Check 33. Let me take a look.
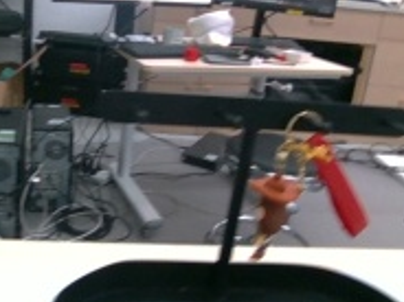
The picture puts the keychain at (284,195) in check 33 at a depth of 0.38 meters.
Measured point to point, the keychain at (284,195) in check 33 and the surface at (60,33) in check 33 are 2.63 meters apart.
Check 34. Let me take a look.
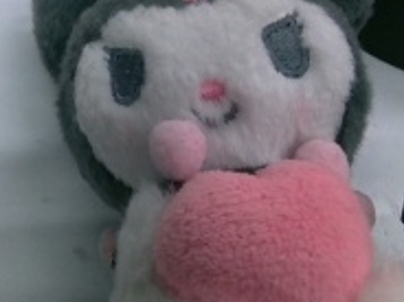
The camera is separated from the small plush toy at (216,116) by 0.08 meters.
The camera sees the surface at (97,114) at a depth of 0.08 meters.
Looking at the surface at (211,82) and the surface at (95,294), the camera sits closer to the surface at (211,82).
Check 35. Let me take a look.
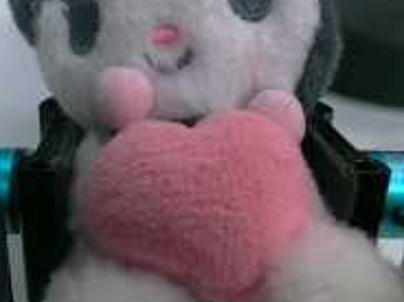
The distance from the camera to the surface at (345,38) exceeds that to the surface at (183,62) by 0.09 meters.
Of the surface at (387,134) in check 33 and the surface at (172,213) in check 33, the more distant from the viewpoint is the surface at (172,213) in check 33.
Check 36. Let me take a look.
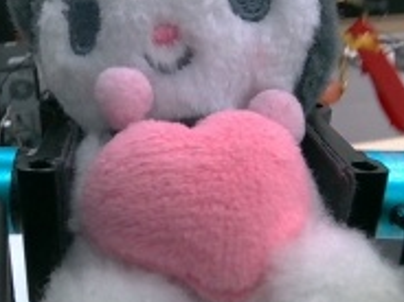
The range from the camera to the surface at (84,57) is 0.07 meters.
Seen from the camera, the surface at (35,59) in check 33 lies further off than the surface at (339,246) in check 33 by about 0.63 meters.
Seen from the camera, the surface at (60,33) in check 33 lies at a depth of 2.73 meters.
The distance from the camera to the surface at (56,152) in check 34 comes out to 0.12 meters.
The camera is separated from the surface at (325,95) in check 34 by 0.08 meters.
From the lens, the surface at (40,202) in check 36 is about 0.07 meters away.
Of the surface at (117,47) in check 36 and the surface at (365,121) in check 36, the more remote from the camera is the surface at (365,121) in check 36.
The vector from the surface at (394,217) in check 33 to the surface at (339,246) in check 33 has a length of 0.44 meters.
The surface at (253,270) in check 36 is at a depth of 0.06 meters.
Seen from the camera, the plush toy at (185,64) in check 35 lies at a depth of 0.07 meters.
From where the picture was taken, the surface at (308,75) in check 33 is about 1.69 meters away.
